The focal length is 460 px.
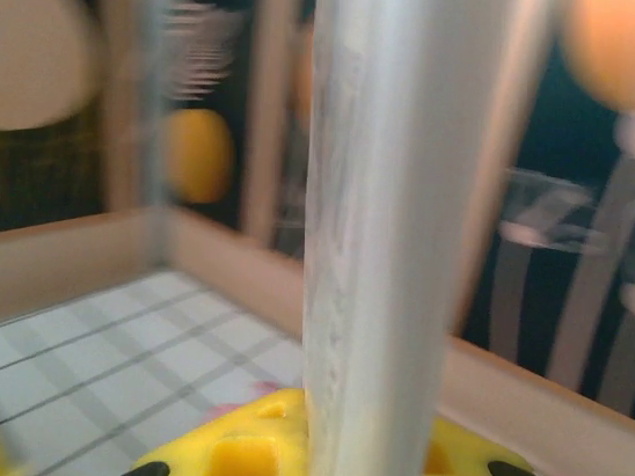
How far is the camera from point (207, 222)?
0.883 metres

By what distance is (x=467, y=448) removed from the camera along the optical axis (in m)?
0.065

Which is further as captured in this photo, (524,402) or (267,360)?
(267,360)

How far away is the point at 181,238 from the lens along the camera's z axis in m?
0.941

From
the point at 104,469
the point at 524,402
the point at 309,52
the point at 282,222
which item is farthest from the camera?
the point at 282,222

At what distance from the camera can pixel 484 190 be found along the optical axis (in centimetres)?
55.8

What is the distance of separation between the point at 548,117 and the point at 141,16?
2.276 feet

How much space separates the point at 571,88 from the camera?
0.479 m

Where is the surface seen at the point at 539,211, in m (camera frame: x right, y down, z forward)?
(0.255, -0.030, 0.526)

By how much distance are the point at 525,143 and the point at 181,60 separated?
24.12 inches

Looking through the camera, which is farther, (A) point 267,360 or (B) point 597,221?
(A) point 267,360

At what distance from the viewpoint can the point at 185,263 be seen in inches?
37.34

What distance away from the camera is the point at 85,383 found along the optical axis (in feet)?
1.959

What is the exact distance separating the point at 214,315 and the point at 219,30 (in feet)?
1.571

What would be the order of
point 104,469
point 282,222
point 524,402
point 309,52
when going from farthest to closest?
1. point 282,222
2. point 309,52
3. point 524,402
4. point 104,469

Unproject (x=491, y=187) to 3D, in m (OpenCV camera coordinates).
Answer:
(0.210, -0.061, 0.552)

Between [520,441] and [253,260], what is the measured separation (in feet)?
1.652

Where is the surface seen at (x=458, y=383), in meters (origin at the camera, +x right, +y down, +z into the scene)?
(0.195, 0.203, 0.632)

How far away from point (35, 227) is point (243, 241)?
13.91 inches

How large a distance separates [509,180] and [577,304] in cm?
16.2

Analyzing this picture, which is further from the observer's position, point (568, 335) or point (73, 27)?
point (73, 27)

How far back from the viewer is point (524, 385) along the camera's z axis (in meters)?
0.577

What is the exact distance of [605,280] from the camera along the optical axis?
500mm
